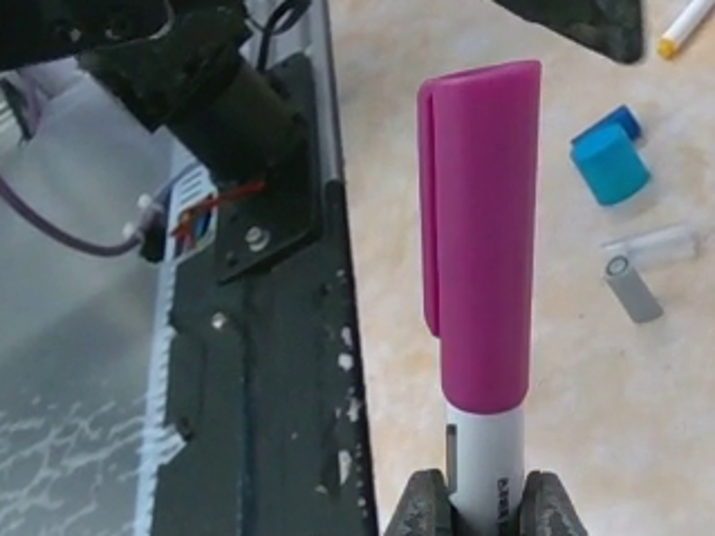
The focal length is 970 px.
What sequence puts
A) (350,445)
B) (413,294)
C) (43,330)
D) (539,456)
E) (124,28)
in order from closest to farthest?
(124,28), (539,456), (350,445), (413,294), (43,330)

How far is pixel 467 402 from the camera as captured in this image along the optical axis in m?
0.118

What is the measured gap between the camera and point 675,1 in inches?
19.53

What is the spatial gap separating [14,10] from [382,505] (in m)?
0.266

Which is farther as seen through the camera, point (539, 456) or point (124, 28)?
point (539, 456)

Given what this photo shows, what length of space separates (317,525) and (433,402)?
72mm

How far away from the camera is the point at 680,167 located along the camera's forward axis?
42.1 centimetres

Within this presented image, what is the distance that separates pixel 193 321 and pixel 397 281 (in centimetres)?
13.3

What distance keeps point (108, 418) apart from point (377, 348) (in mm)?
172

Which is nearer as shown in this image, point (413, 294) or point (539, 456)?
point (539, 456)

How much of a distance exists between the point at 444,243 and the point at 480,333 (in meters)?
0.012

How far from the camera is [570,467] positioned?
0.356 metres

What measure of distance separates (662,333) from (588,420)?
4.6 cm

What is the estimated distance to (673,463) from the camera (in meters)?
0.329

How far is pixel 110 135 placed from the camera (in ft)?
2.632

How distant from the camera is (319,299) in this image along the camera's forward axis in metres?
0.513

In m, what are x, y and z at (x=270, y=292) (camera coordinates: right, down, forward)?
(-0.045, 0.014, 0.540)

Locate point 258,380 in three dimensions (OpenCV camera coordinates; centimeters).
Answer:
(-4.8, 5.7, 49.7)

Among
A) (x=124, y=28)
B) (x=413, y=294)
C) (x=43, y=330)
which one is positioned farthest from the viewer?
(x=43, y=330)

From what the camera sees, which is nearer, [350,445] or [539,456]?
[539,456]

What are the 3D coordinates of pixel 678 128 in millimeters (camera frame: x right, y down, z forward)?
(147, -64, 437)

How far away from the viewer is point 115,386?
1.857ft

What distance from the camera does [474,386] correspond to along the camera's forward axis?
0.117m
